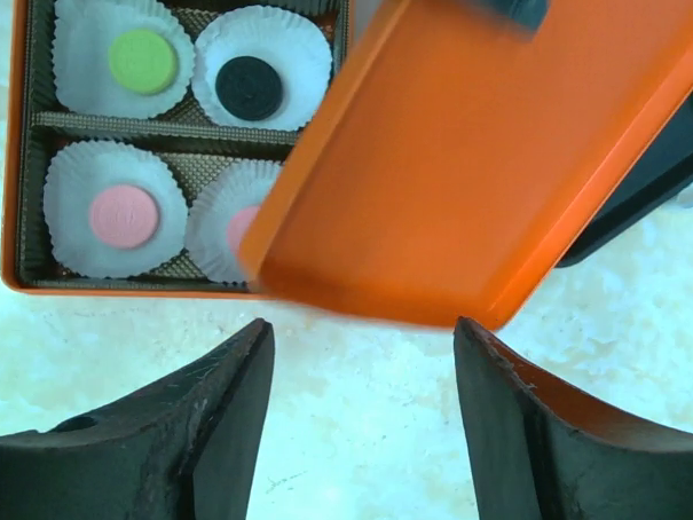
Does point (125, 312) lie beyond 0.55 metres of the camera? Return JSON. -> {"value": false}
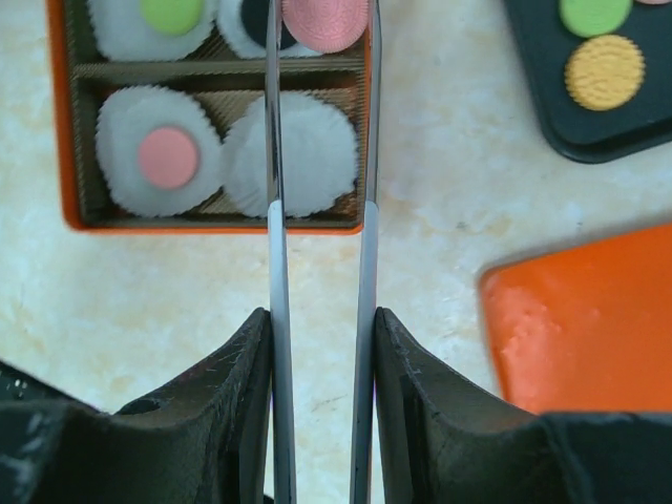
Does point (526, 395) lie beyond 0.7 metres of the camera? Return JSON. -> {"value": false}
